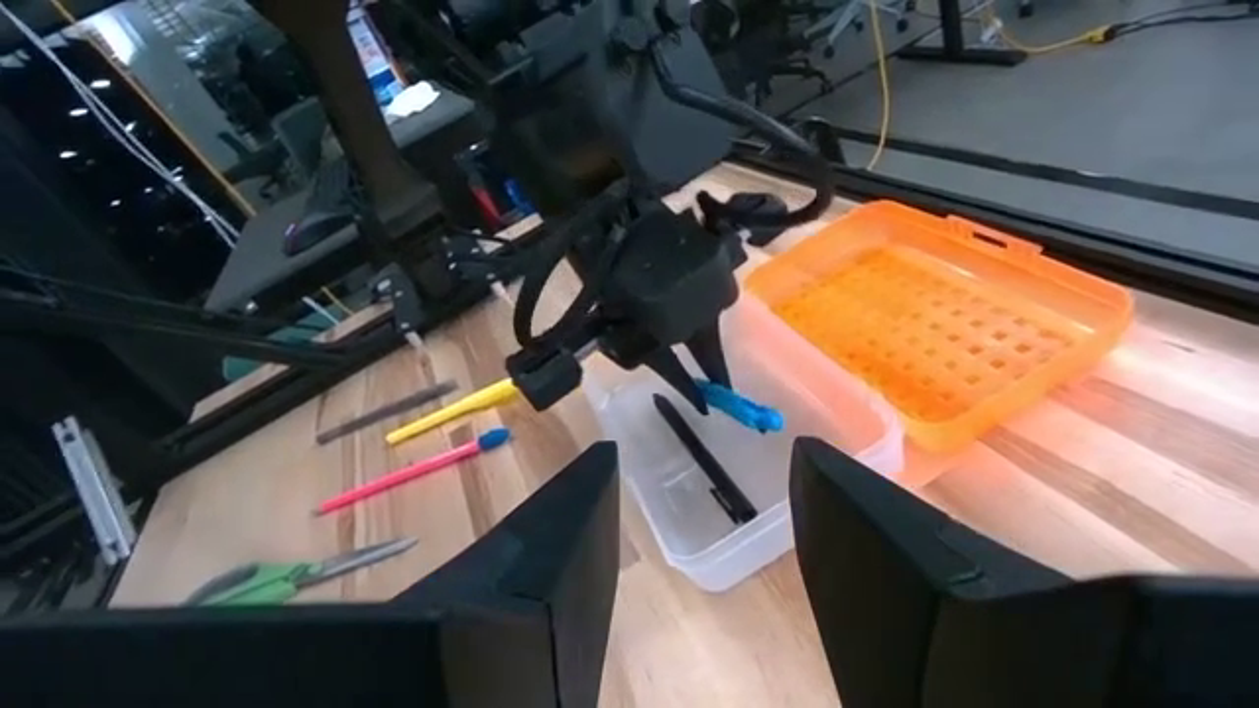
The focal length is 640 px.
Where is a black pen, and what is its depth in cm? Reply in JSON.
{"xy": [728, 494], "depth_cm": 35.0}
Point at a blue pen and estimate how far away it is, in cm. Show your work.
Pixel: (758, 415)
Edge pixels: (701, 391), (782, 427)
Size in pixels = sqrt((782 - 701)^2 + (427 - 391)^2) = 89 px
Physical size: about 5.4 cm
Distance = focal length * physical size / size in pixels = 640 * 5.4 / 89 = 38.8 cm
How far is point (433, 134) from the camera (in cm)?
92.9
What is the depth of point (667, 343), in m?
0.30
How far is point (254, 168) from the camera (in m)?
3.09
